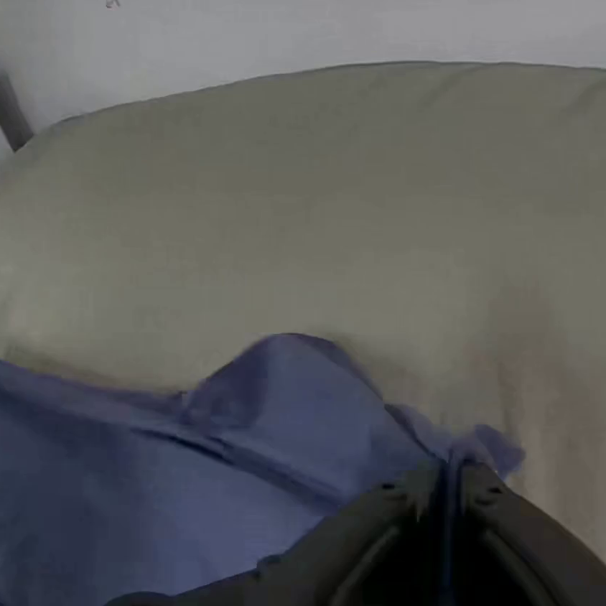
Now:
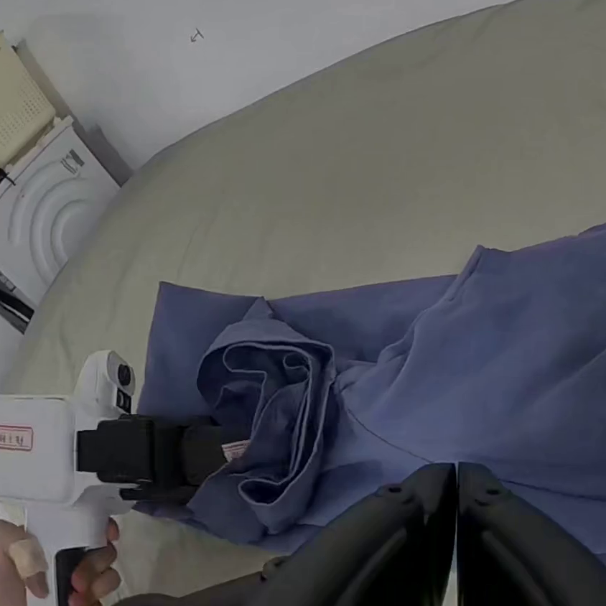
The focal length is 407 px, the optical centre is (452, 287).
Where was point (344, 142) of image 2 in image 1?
[173, 291]
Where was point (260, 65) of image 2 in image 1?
[178, 54]
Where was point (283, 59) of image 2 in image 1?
[203, 55]
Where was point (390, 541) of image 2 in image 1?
on the gripper
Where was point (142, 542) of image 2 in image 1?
out of view
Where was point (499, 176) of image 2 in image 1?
hidden
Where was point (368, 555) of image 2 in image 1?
on the gripper
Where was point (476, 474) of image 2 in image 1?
on the gripper
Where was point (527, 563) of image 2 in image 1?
on the gripper
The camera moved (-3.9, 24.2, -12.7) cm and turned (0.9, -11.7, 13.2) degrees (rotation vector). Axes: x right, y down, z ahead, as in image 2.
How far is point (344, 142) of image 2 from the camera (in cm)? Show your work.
Same point in image 1: (173, 291)
Lens distortion: too large to triangulate
Depth: about 48.5 cm
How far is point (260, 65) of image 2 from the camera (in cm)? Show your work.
Same point in image 1: (178, 54)
Lens distortion: too large to triangulate
Depth: about 95.7 cm
